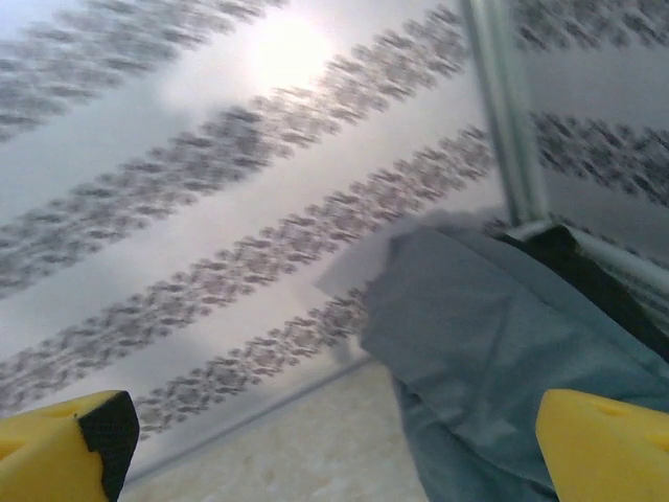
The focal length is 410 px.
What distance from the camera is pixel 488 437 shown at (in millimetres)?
300

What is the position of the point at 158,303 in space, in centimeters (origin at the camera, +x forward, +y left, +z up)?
(49.7, 21.4, -5.9)

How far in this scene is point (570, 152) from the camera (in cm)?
42.3

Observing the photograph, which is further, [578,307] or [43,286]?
[43,286]

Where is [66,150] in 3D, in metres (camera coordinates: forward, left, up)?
(0.407, 0.268, 0.105)

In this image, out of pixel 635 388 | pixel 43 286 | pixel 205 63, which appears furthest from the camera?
pixel 43 286

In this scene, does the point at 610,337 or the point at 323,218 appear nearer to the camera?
the point at 610,337

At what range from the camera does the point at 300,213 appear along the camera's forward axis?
0.488m

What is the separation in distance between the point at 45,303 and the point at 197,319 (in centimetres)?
16.8

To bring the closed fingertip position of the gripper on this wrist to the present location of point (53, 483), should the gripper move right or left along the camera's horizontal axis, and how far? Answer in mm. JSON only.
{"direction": "left", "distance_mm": 48}

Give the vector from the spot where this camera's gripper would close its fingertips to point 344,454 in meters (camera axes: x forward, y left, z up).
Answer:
(0.379, -0.011, -0.194)

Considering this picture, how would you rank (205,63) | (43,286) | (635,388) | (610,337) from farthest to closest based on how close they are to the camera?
(43,286)
(205,63)
(610,337)
(635,388)

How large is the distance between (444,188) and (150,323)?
0.402 metres

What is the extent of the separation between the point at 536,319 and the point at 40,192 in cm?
48.3

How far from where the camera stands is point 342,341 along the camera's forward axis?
22.87 inches

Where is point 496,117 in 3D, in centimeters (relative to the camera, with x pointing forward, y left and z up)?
(47.7, -18.8, 16.1)

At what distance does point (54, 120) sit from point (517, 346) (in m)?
0.465

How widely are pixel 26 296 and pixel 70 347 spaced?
80 millimetres

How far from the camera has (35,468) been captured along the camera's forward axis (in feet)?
0.211

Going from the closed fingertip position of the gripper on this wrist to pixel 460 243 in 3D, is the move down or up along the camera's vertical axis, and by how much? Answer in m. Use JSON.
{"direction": "up", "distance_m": 0.048}

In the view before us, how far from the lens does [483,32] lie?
0.424 meters

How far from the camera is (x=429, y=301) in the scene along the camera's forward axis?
374mm

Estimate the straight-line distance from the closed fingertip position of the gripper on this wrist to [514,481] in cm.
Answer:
25.7

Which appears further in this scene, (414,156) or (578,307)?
(414,156)

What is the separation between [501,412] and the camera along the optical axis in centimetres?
30.1

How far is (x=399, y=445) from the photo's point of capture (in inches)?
17.90

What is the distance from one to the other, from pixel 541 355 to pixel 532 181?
275 mm
